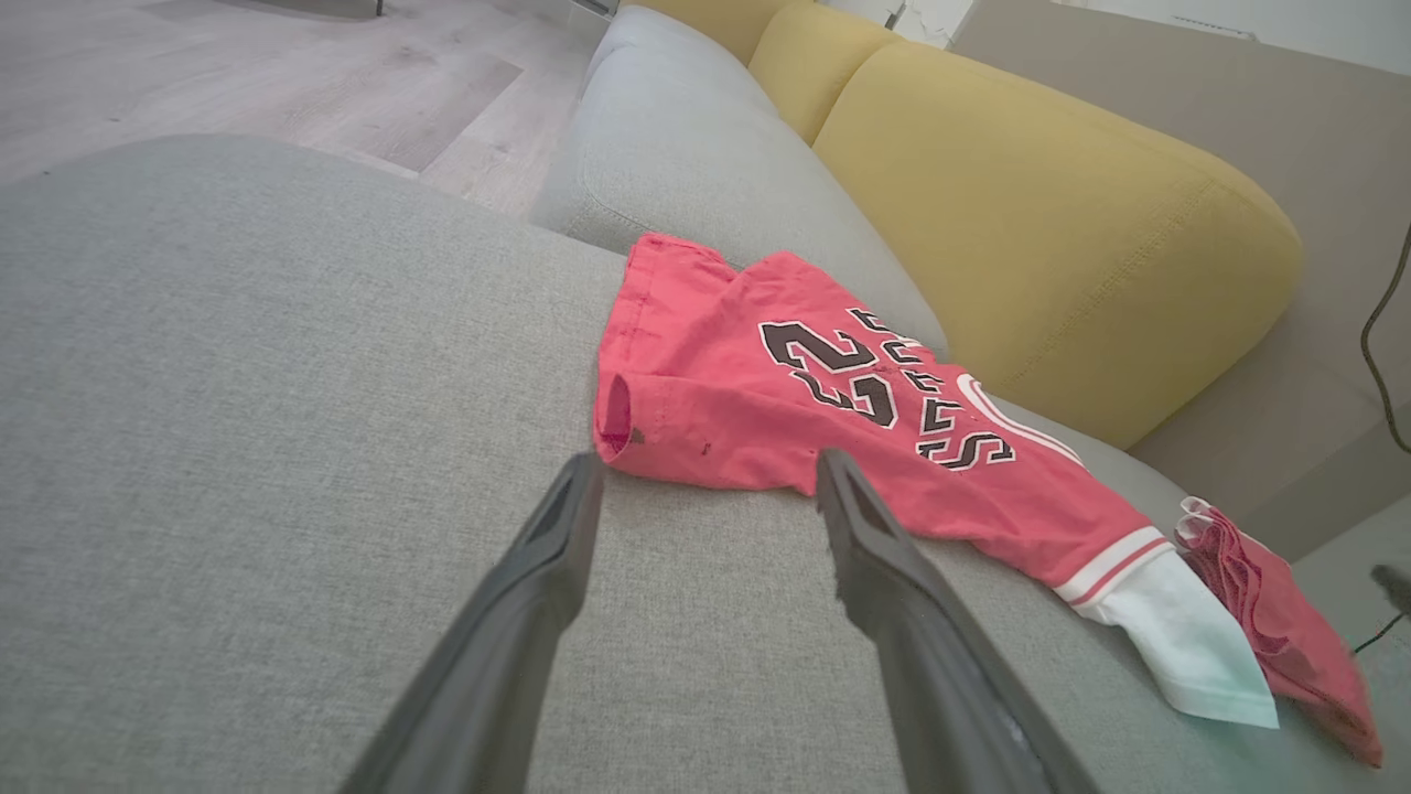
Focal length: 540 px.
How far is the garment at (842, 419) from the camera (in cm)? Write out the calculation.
True size ≈ 36.0 cm
Edges: (609, 320), (1187, 567)
Apparent size = √((1187 − 609)² + (567 − 320)²) = 629 px
Depth = focal length × true size ÷ apparent size = 540 × 36.0 ÷ 629 = 30.9 cm
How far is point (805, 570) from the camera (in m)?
0.232
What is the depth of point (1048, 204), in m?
0.701
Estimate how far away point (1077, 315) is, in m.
0.647
